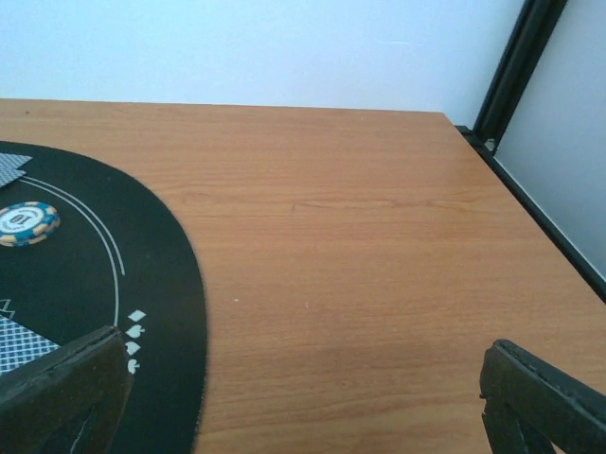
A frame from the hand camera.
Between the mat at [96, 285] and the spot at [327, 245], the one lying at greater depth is the spot at [327, 245].
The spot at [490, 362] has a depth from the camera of 88 mm.
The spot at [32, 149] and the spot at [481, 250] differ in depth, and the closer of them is the spot at [481, 250].
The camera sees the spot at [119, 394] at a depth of 90 mm.
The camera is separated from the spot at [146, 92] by 434 mm.
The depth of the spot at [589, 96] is 350 mm.
